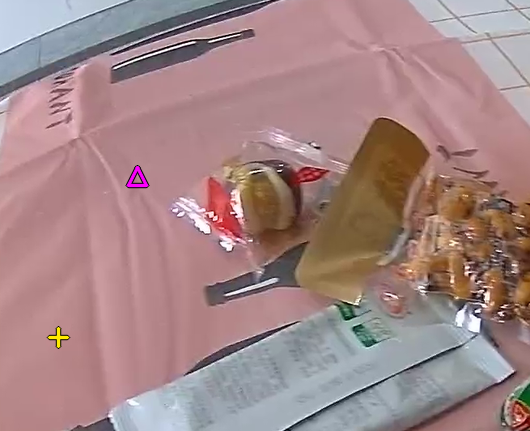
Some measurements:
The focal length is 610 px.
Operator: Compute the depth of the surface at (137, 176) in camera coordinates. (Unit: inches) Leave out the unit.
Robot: 12.5
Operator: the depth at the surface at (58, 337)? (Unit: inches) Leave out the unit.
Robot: 10.0
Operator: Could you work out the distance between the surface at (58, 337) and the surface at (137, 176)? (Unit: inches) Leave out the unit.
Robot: 3.9
